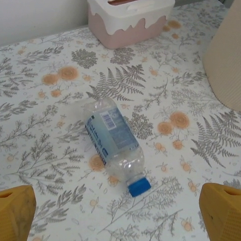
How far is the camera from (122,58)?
468 millimetres

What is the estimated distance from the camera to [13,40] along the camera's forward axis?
471mm

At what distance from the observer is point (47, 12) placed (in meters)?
0.464

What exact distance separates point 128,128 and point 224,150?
20.8cm

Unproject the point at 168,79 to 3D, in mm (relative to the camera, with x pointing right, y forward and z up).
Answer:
(110, 460, 96)

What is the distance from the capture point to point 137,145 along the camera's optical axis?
30.3 centimetres

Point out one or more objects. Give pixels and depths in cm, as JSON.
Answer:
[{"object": "bottle", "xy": [114, 138], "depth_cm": 29.9}]

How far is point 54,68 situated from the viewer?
416 mm

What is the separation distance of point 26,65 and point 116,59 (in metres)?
0.198

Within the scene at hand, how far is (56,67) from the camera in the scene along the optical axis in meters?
0.418

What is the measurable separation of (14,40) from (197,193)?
0.522 m

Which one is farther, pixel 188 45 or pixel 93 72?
pixel 188 45

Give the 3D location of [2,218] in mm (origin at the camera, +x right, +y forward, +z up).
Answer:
(-42, 68, -35)

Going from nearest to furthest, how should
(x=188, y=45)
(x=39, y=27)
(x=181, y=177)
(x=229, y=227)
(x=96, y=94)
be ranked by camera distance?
(x=229, y=227), (x=181, y=177), (x=96, y=94), (x=39, y=27), (x=188, y=45)

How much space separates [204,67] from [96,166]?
36.5 centimetres

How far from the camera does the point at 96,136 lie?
308 millimetres

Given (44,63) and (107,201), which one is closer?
(107,201)

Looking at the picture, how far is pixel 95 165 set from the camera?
1.074ft
